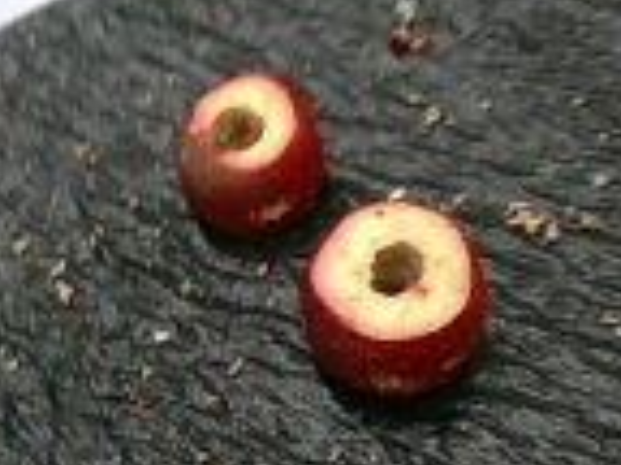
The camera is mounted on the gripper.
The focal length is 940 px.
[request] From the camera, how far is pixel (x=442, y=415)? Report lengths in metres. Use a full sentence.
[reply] Along the camera's viewing axis, pixel (x=442, y=415) is 0.154 metres out.
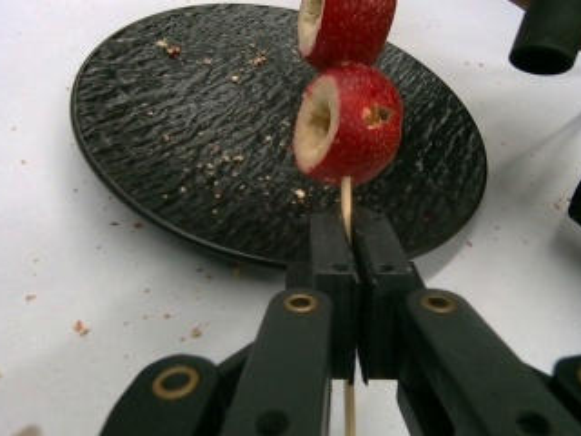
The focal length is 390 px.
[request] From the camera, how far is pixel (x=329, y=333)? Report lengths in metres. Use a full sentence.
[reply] Along the camera's viewing axis, pixel (x=329, y=333) is 0.064 metres out.
